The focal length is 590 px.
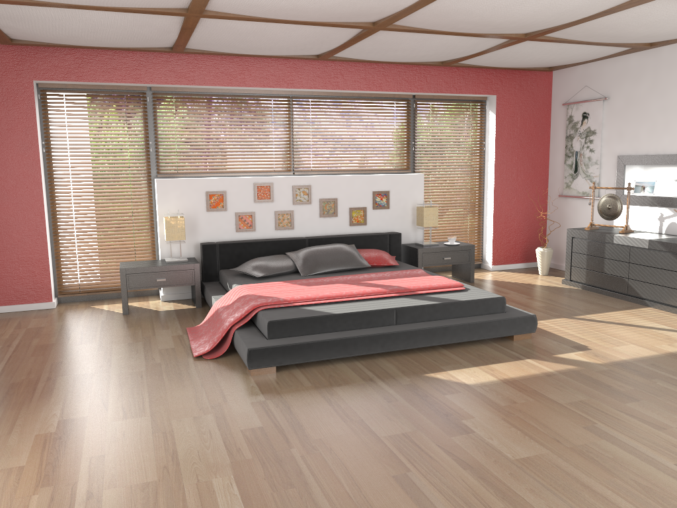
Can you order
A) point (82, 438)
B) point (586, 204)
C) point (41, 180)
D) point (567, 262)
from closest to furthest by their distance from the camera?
point (82, 438), point (41, 180), point (567, 262), point (586, 204)

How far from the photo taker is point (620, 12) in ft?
13.8

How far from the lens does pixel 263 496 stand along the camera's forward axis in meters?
2.35

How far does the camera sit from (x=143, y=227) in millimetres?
5948

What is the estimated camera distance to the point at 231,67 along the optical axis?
5843 millimetres

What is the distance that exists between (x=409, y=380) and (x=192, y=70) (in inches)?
150

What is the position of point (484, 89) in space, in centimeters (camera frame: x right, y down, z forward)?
(171, -192, 685)

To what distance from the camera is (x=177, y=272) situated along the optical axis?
540 cm

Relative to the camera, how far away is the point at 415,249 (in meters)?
6.29

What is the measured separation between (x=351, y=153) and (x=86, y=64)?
2808mm

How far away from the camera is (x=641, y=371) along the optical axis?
12.1 ft

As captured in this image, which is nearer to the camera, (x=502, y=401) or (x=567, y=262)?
(x=502, y=401)

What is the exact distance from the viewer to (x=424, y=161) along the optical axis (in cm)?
692

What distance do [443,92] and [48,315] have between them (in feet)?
15.5

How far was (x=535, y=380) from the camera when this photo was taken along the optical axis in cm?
356

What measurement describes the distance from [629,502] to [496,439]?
652 millimetres

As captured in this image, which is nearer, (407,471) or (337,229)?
(407,471)

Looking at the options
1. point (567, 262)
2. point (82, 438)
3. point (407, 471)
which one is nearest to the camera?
point (407, 471)

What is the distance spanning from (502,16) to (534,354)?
236cm

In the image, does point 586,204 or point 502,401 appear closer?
point 502,401

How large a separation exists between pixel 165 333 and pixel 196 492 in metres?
2.45

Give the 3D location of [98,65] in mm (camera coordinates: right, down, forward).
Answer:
(-2223, -1745, 5439)

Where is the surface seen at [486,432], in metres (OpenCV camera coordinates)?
(0.73, 0.88, 2.88)
